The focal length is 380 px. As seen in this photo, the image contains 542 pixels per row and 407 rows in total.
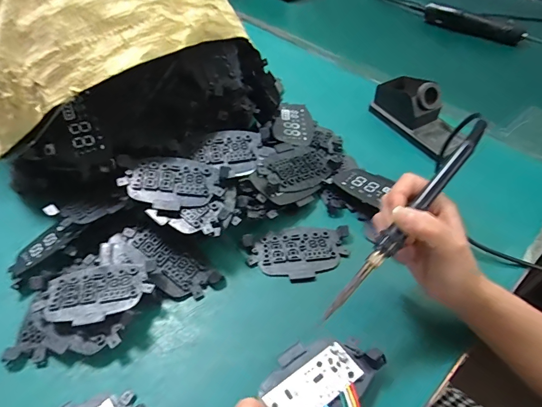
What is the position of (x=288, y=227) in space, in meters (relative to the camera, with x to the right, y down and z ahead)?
(0.021, 0.028, 0.459)

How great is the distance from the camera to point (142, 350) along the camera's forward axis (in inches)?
14.55

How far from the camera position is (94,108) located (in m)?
0.45

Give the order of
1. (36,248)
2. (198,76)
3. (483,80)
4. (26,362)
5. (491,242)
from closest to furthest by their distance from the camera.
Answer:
1. (26,362)
2. (36,248)
3. (198,76)
4. (491,242)
5. (483,80)

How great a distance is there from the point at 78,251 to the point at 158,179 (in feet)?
0.41

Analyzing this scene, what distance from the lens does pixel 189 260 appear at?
0.42 meters

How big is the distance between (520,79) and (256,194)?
0.65 meters

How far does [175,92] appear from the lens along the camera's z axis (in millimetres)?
484

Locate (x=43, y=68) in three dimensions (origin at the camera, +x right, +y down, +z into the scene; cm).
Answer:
(-22.8, -13.6, 38.2)

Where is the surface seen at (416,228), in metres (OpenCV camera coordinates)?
(0.114, 0.020, 0.300)

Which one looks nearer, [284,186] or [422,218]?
[422,218]

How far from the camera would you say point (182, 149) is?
18.54 inches

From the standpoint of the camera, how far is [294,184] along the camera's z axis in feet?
1.55

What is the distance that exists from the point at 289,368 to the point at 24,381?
24.6 cm

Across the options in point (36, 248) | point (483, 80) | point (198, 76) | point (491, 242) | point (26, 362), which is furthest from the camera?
point (483, 80)

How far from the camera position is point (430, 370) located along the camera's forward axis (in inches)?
13.74

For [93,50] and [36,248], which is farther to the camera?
[36,248]

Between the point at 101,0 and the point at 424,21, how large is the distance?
2.304 feet

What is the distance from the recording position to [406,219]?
0.999 ft

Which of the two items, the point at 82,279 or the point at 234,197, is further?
the point at 234,197

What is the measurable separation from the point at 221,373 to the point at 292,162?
26.1 cm

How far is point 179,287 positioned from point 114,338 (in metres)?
0.08

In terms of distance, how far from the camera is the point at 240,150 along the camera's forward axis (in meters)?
0.47
